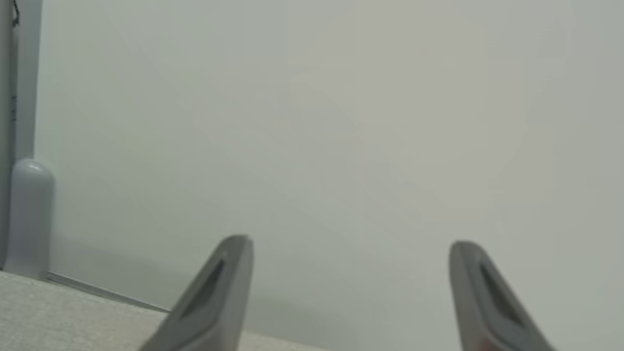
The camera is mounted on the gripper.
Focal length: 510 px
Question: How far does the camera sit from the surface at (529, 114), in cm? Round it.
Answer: roughly 47 cm

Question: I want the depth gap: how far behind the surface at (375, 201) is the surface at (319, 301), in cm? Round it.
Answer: roughly 9 cm

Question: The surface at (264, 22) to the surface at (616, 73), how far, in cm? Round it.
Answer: roughly 32 cm

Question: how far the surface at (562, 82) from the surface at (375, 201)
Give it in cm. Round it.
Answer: roughly 21 cm

